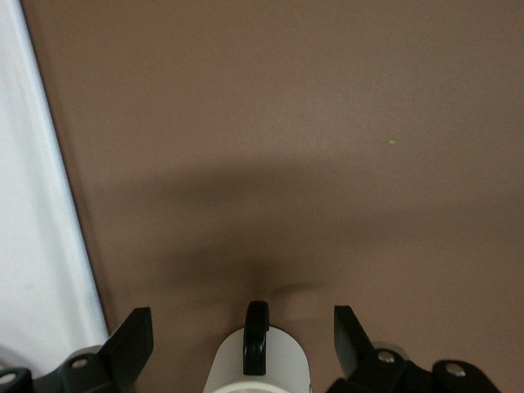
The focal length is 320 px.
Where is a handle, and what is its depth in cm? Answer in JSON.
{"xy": [255, 336], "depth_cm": 23.7}
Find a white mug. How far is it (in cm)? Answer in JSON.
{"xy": [260, 368], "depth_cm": 23.2}
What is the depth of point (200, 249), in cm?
29.4
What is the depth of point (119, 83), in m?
0.28
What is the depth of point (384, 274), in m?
0.28
